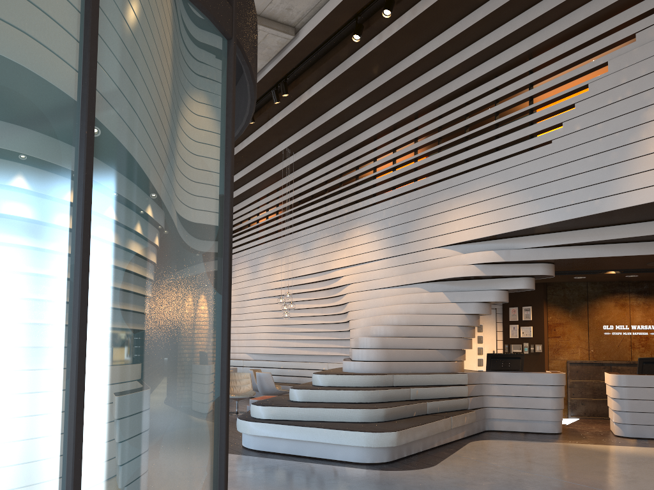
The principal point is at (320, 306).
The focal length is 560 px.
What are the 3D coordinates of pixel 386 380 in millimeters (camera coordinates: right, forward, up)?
(905, 7767, -1032)

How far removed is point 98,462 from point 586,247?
7.59m

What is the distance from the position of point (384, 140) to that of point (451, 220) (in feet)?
8.42

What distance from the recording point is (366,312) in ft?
33.7

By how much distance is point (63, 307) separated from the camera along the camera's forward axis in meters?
1.37

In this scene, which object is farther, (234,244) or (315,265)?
(234,244)

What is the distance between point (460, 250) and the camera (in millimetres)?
8650

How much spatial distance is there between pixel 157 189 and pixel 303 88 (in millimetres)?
9288

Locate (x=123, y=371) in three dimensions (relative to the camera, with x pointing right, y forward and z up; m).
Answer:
(-0.53, 1.50, -0.18)

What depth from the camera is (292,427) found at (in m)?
6.58

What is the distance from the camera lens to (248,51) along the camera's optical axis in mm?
2283

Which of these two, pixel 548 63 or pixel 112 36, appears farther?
pixel 548 63

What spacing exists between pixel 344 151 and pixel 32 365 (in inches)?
420

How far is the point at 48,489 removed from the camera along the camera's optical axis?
52.3 inches

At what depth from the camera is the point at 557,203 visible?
711 centimetres

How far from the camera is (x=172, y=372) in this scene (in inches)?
65.7

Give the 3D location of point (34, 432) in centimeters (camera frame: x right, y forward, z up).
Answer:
(-66, 131, -29)

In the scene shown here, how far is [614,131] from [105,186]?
662 cm

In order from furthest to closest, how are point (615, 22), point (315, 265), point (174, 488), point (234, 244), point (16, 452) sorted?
point (234, 244) → point (315, 265) → point (615, 22) → point (174, 488) → point (16, 452)

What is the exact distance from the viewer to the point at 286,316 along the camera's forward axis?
11.9 m

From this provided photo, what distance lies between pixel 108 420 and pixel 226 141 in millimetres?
1045

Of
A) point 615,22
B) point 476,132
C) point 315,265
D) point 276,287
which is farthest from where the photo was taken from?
point 276,287
